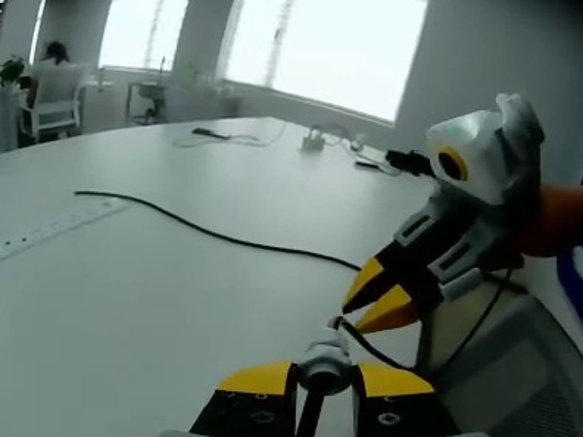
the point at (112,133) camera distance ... 104.7 centimeters
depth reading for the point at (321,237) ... 63.6 centimeters
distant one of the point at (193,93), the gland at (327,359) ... the point at (193,93)
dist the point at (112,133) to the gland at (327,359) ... 124.3 centimeters
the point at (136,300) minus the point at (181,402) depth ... 10.7 centimeters
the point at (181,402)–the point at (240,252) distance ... 29.5 centimeters
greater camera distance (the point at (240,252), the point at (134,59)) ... the point at (134,59)
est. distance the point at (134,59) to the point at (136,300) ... 411.7 centimeters
